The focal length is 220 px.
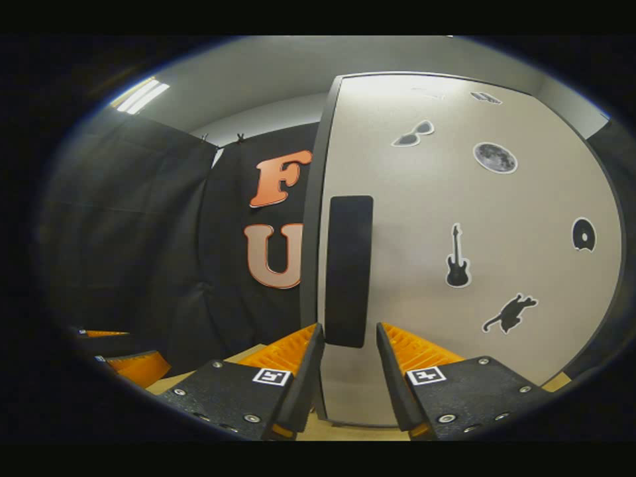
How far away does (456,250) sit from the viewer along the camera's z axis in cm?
13.6

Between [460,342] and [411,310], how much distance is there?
0.185 feet

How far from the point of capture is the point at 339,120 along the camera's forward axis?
0.191 m

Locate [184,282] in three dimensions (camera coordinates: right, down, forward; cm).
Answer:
(-59.7, 20.9, 78.2)

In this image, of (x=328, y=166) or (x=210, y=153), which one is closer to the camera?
(x=328, y=166)

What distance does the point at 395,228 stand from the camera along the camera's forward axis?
0.507 feet

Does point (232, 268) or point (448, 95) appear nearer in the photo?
point (448, 95)

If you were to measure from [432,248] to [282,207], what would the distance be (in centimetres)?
66.4

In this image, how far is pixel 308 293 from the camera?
164 mm

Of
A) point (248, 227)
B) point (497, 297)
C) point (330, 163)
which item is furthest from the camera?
point (248, 227)

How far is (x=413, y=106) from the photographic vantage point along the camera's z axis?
0.553 feet

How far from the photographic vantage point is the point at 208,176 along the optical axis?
92.1cm

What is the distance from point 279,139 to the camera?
0.825 meters

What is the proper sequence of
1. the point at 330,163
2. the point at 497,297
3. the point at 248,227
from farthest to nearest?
the point at 248,227, the point at 330,163, the point at 497,297

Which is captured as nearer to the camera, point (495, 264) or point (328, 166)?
point (495, 264)

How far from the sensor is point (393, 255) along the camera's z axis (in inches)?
5.97

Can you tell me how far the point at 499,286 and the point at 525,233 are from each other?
59 mm

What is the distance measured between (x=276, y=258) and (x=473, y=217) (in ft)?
2.192

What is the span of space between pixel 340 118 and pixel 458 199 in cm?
15.0

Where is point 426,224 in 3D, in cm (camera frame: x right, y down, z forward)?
(8.4, -1.2, 14.8)

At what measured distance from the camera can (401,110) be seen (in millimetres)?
172

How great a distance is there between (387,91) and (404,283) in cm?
23.8

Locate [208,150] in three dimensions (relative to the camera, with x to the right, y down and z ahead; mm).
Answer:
(-585, -509, 905)
